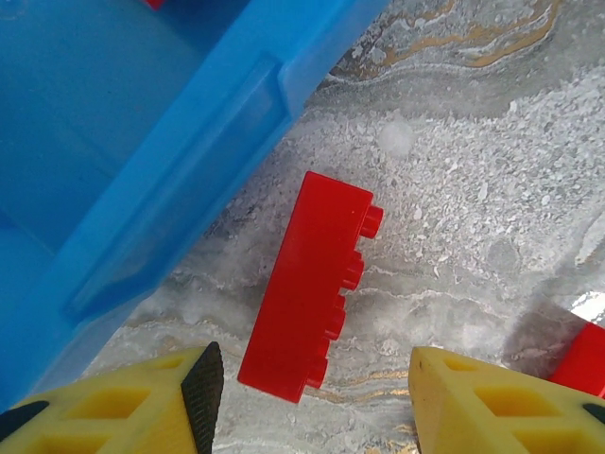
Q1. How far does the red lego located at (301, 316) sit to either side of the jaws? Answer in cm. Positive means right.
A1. -0.3

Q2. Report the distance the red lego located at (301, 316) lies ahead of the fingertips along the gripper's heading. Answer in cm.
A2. 1.3

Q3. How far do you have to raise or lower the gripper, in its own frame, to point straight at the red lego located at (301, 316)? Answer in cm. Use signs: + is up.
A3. 0.5

